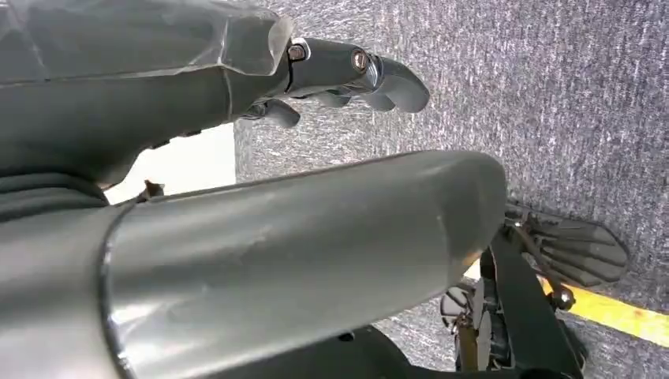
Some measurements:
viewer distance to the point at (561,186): 469 mm
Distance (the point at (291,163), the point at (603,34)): 642 mm
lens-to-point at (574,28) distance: 426 mm
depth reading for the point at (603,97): 420 mm
